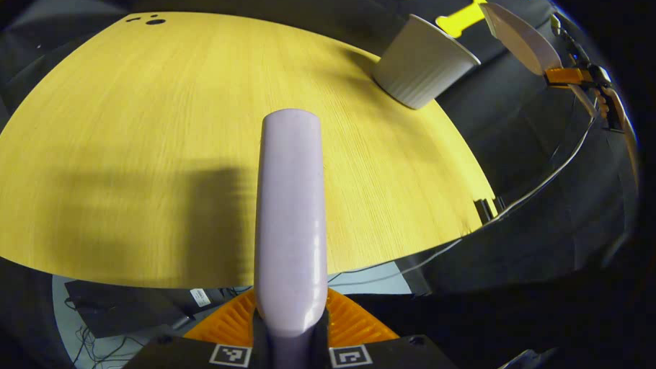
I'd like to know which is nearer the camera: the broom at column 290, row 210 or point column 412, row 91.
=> The broom at column 290, row 210, it seems.
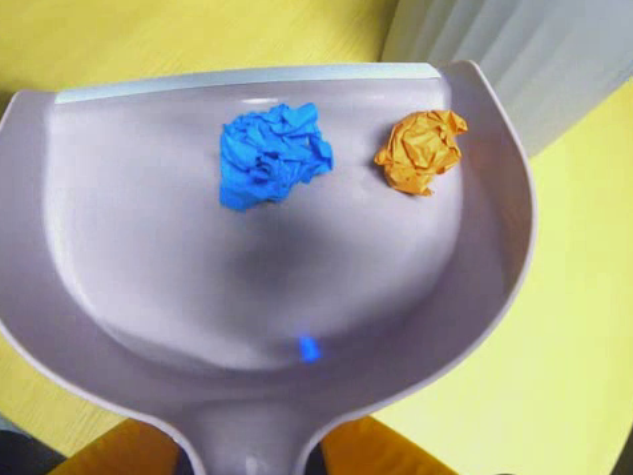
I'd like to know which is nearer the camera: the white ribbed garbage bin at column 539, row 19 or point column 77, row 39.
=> The white ribbed garbage bin at column 539, row 19, it seems.
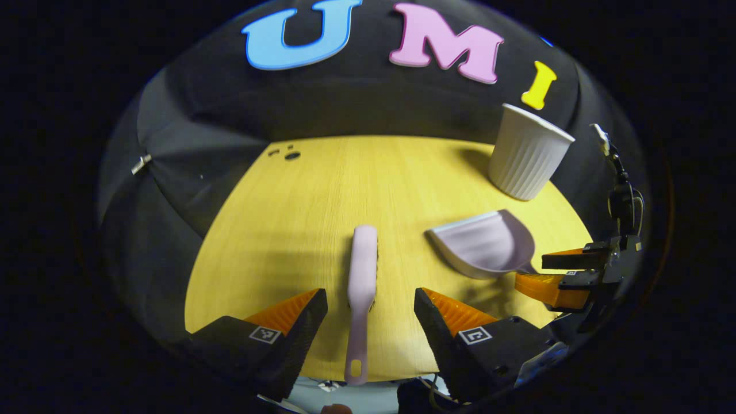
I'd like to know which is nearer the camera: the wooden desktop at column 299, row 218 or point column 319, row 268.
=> Point column 319, row 268, it seems.
